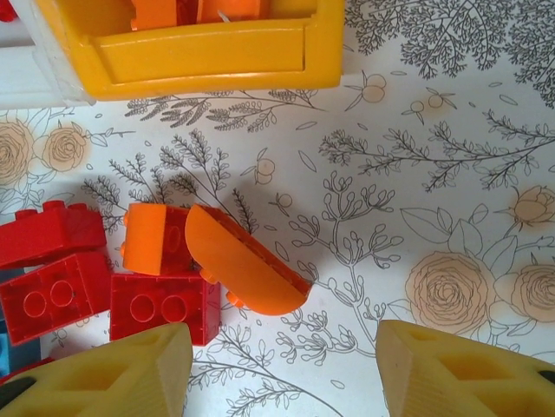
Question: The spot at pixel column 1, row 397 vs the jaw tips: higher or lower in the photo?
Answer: lower

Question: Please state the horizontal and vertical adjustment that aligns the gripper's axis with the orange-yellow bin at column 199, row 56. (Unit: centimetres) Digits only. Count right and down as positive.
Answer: [-3.5, -6.9]

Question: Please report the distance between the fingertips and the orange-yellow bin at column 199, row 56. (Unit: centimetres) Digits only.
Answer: 11.9

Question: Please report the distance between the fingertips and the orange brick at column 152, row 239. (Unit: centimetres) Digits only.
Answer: 8.5

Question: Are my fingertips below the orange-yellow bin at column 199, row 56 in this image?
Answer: yes

